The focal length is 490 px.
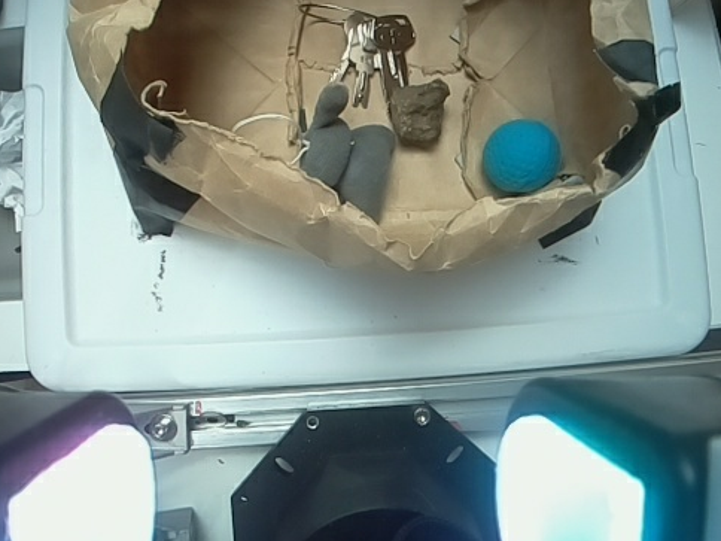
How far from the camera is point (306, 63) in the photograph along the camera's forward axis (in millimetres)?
290

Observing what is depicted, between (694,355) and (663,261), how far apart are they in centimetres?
6.1

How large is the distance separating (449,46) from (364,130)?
8.1 centimetres

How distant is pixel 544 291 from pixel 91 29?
10.40 inches

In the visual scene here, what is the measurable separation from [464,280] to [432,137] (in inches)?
3.38

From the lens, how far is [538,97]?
29.7 centimetres

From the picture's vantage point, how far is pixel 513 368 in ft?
0.96

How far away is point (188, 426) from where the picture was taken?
0.919 feet

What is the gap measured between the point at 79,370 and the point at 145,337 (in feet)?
0.15

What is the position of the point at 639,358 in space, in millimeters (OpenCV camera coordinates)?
(165, 52, 300)

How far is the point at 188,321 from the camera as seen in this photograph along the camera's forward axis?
0.924 ft

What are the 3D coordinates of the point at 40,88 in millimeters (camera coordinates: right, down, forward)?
(-201, -115, 280)

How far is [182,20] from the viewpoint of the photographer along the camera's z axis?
0.29 meters

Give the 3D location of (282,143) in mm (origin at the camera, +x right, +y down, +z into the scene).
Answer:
(-46, -75, 287)

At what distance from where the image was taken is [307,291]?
0.29 metres

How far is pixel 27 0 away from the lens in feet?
0.93

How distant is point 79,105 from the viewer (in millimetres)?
282
